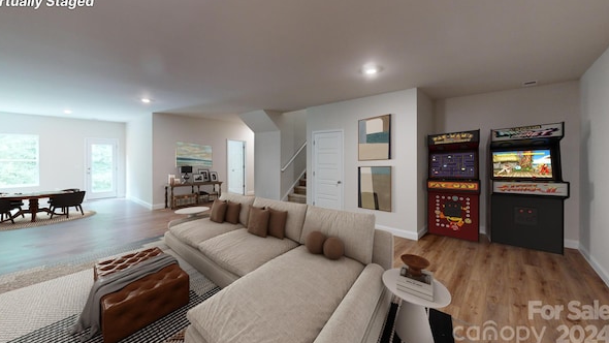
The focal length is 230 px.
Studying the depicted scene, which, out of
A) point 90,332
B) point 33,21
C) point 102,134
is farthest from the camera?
point 102,134

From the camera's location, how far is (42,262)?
2.95 metres

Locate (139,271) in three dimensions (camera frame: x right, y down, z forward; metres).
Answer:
(-1.43, 0.86, 2.00)

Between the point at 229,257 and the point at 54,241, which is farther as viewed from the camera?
the point at 54,241

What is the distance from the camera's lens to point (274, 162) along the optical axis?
20.6 ft

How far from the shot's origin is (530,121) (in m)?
3.83

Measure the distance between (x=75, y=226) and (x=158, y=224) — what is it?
4.98 ft

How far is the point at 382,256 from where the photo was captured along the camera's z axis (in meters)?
2.13

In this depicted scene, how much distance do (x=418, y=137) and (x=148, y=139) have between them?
268 inches

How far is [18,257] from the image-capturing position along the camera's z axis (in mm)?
3102

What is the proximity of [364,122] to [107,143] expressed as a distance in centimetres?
827

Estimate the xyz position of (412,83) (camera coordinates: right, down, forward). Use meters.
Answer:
(1.70, -1.38, 3.66)

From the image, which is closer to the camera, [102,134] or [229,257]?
[229,257]

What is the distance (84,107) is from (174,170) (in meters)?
2.42

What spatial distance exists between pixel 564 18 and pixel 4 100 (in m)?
8.93

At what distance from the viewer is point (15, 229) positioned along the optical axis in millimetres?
4309

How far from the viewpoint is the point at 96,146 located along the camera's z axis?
24.5 ft

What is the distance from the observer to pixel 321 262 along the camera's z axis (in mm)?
2029

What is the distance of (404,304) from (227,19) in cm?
279

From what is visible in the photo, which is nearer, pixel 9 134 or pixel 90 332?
pixel 90 332

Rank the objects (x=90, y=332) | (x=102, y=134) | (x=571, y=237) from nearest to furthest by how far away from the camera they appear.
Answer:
(x=90, y=332) < (x=571, y=237) < (x=102, y=134)

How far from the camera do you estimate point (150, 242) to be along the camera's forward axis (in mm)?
3747

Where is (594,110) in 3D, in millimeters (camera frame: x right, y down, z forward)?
(3683, -780, 2955)
